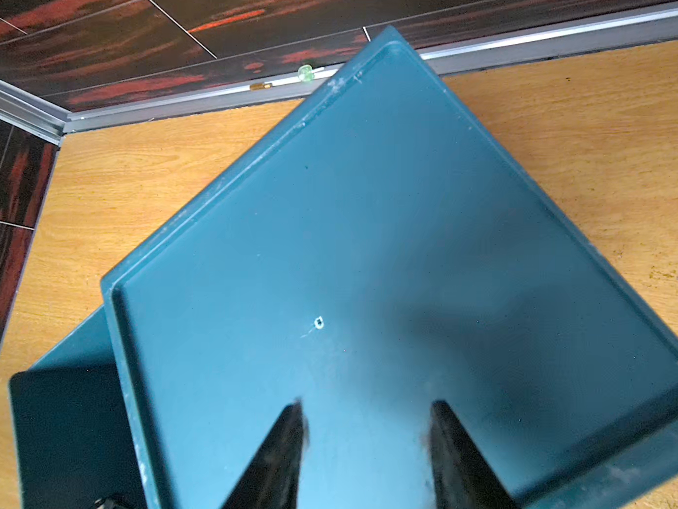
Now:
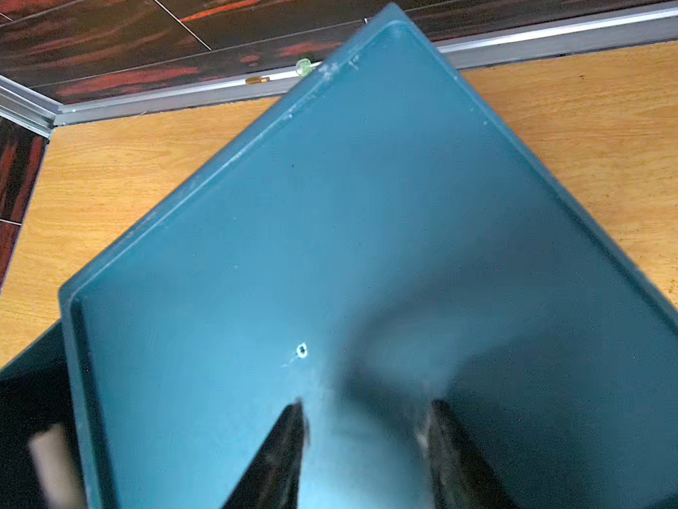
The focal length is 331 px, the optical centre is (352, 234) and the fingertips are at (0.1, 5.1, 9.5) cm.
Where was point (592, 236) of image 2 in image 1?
[557, 220]
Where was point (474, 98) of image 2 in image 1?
[460, 107]
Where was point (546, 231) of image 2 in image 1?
[520, 218]
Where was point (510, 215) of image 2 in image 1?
[488, 205]
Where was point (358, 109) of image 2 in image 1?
[361, 118]
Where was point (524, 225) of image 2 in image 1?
[499, 213]
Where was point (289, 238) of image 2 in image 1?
[304, 229]
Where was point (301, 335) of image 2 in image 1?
[316, 310]
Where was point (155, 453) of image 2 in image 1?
[194, 414]
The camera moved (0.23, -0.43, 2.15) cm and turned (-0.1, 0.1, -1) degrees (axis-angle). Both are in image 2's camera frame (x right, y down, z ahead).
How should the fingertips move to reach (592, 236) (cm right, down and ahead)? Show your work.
Same point in image 1: (557, 220)
Lens distortion: small
Corrected for the turn = (557, 220) rotated by (0.1, -0.1, 1) degrees = (556, 223)
Disparity in x = 556 − 592 = -36 px
Pixels from centre = 556 − 352 = 204 px
Depth = (focal length × move right − pixels from centre × move ahead) ÷ disparity = (331 × 0.23 − 204 × 2.15) ÷ (-36) = (76.13 − 438.6) ÷ (-36) = -362.47 ÷ (-36) = 10.1 cm
Right of the camera = (x − centre x) × depth ÷ focal length = (592 − 352) × 10.1 ÷ 331 = 7.3 cm
Down from the camera = (y − centre y) × depth ÷ focal length = (236 − 234) × 10.1 ÷ 331 = 0.1 cm
From the fingertips = (right, down, depth) − fingertips = (7.3, 0.1, 10.1) − (0.1, 5.1, 9.5) = (7.2, -5.0, 0.6) cm
Between the fingers? no
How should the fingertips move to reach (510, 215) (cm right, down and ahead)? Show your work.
Same point in image 1: (488, 205)
Lens distortion: small
Corrected for the turn = (488, 205) rotated by (0.1, -0.1, 1) degrees = (488, 207)
Disparity in x = 488 − 510 = -22 px
Pixels from centre = 488 − 352 = 136 px
Depth = (focal length × move right − pixels from centre × move ahead) ÷ disparity = (331 × 0.23 − 136 × 2.15) ÷ (-22) = (76.13 − 292.4) ÷ (-22) = -216.27 ÷ (-22) = 9.8 cm
Right of the camera = (x − centre x) × depth ÷ focal length = (510 − 352) × 9.8 ÷ 331 = 4.7 cm
Down from the camera = (y − centre y) × depth ÷ focal length = (215 − 234) × 9.8 ÷ 331 = -0.6 cm
From the fingertips = (right, down, depth) − fingertips = (4.7, -0.6, 9.8) − (0.1, 5.1, 9.5) = (4.6, -5.7, 0.3) cm
Between the fingers? no
